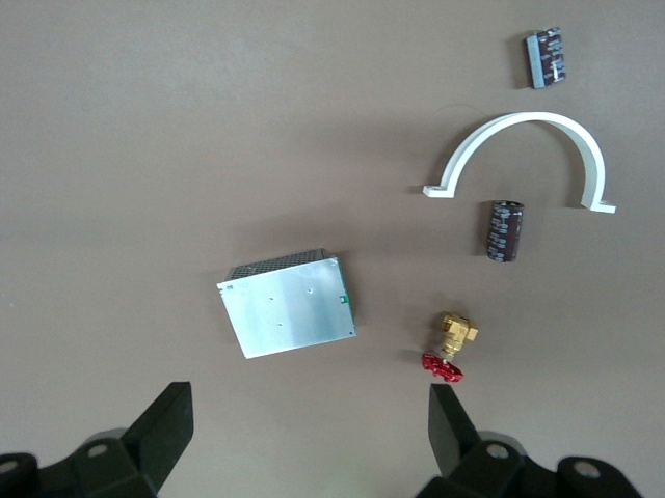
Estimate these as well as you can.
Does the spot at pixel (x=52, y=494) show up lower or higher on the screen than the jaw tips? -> lower
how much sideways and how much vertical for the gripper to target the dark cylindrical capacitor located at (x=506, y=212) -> right by 0.187 metres and up by 0.083 metres
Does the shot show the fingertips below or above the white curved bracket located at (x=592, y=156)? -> below
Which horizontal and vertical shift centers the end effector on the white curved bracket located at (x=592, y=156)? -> right by 0.266 metres and up by 0.138 metres
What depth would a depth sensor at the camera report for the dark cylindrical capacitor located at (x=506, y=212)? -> around 0.416 metres
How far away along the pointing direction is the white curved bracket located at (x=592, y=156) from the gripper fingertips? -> around 0.247 metres
